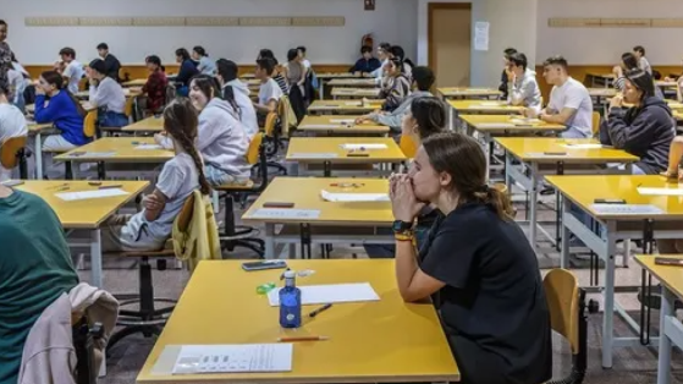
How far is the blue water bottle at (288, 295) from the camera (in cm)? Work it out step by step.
Opposite edges: (290, 269), (289, 329)
Real size ≈ 17.5 cm
Size in pixels = √((290 - 289)² + (329 - 269)²) = 60 px
Focal length ≈ 890 px
Depth = focal length · real size / size in pixels = 890 · 17.5 / 60 = 259.6 cm
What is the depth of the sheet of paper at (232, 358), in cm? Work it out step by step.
Opposite edges: (175, 359), (292, 357)
Real size ≈ 30.6 cm
Size in pixels = √((292 - 175)² + (359 - 357)²) = 117 px
Depth = focal length · real size / size in pixels = 890 · 30.6 / 117 = 232.8 cm
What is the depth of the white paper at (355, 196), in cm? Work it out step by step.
Opposite edges: (320, 195), (389, 199)
Real size ≈ 36.4 cm
Size in pixels = √((389 - 320)² + (199 - 195)²) = 69 px
Depth = focal length · real size / size in pixels = 890 · 36.4 / 69 = 469.5 cm
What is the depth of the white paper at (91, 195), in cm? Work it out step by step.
Opposite edges: (57, 197), (126, 191)
Real size ≈ 37.7 cm
Size in pixels = √((126 - 57)² + (197 - 191)²) = 69 px
Depth = focal length · real size / size in pixels = 890 · 37.7 / 69 = 486.3 cm
